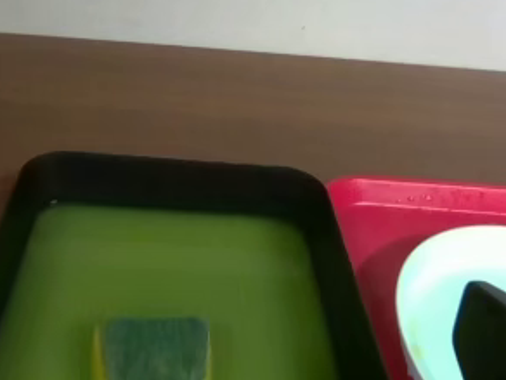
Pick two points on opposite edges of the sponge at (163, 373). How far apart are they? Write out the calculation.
Real size ≈ 5.1 cm
Endpoints: (94, 373), (210, 373)
Size in the image = 210 − 94 = 116 px
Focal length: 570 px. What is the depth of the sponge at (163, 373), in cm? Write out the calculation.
Depth = focal length × real size / size in the image = 570 × 5.1 / 116 = 25.1 cm
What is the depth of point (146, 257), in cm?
33.7
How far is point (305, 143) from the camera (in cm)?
47.3
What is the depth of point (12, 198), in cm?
31.2
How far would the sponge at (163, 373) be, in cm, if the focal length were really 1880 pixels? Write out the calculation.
Depth = focal length × real size / size in the image = 1880 × 5.1 / 116 = 82.7 cm
